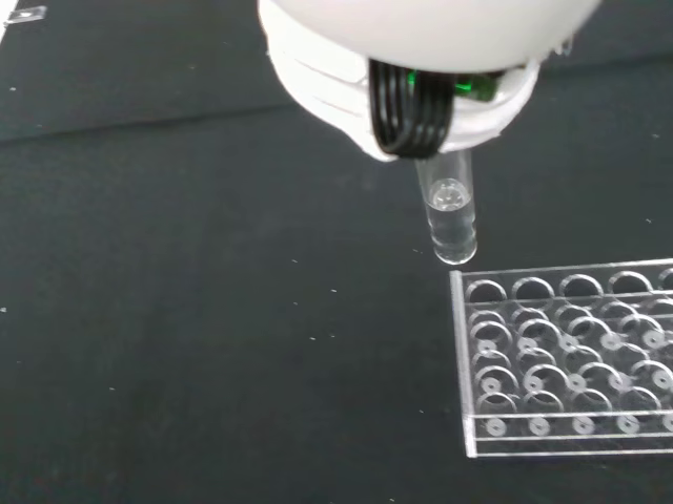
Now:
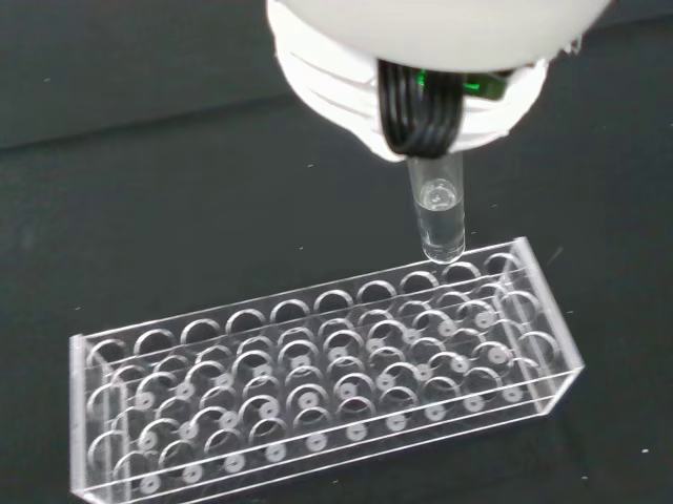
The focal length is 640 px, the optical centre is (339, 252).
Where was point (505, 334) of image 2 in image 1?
out of view
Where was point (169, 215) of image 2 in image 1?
[506, 173]
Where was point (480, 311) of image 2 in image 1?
out of view
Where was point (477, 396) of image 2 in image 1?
out of view
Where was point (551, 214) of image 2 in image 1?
out of view
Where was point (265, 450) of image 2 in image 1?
[616, 420]
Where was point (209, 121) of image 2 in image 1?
[547, 82]
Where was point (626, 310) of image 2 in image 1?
out of view
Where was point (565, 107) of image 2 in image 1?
out of view
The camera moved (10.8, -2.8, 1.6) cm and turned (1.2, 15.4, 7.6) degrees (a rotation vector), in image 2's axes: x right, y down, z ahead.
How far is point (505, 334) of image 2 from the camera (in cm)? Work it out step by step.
Match in image 1: out of view, so can't triangulate
Estimated depth ≈ 41.0 cm
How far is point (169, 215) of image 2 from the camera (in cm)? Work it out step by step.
Match in image 1: (506, 173)
Lens distortion: small
Corrected for the turn = (506, 173) rotated by (-1.2, -15.4, -7.6) degrees = (320, 179)
Disparity in x = 320 - 169 = 151 px
Pixels from centre = 320 - 339 = -19 px
Depth = (focal length × move right - pixels from centre × move ahead) / disparity = (640 × 10.8 - (-19) × 1.6) / 151 = (6912 - (-30.4)) / 151 = 6942.4 / 151 = 46.0 cm
